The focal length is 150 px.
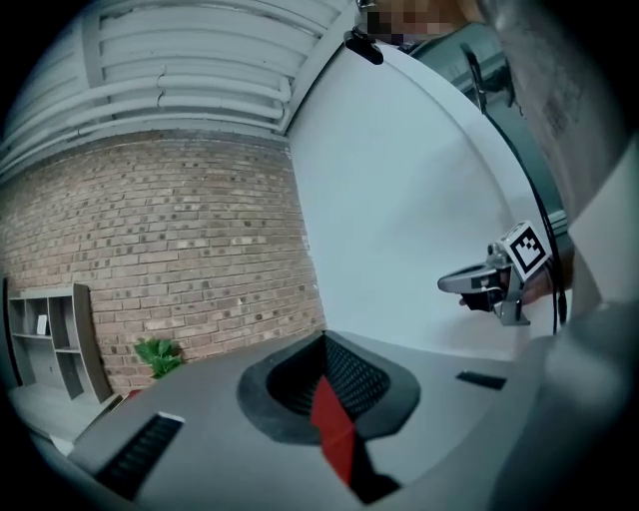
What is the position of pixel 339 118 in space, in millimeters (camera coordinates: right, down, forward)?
(145, -925, 789)

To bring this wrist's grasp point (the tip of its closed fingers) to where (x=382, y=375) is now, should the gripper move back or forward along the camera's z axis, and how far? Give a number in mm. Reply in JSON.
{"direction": "back", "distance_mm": 54}

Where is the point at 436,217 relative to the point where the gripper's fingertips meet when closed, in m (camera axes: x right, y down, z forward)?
(0.442, -0.204, 0.365)

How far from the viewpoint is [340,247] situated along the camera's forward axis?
898 millimetres

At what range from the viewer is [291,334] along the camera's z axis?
2.911 ft

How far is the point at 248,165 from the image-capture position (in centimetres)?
102.0

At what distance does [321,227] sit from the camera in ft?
3.340

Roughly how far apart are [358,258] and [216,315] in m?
0.841

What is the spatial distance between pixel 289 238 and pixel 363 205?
1.848 ft

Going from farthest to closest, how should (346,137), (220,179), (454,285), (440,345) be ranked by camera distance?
(220,179)
(346,137)
(440,345)
(454,285)

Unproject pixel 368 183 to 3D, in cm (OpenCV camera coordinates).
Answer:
(26.0, -37.8, 70.6)

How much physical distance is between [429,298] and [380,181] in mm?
573

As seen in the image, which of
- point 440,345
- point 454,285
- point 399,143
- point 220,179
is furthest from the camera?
point 220,179

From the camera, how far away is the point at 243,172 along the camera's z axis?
0.986 m

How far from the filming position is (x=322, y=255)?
40.38 inches

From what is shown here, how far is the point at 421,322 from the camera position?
21.22 inches

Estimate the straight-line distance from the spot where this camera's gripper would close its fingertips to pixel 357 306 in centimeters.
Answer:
77.9

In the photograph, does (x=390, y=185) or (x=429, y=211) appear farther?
(x=390, y=185)

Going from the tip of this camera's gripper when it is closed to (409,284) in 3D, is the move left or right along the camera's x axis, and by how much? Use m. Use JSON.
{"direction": "right", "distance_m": 0.384}

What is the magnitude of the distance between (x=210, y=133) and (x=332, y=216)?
128.0 centimetres

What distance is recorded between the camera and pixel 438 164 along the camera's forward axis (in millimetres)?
434

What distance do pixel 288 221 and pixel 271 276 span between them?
0.434m

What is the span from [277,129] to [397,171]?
1.172 meters

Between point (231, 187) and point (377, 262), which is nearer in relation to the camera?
point (377, 262)

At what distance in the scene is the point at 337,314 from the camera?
947mm

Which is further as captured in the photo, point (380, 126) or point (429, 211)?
point (380, 126)

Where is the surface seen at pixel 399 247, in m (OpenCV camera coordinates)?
(0.356, -0.042, 0.609)
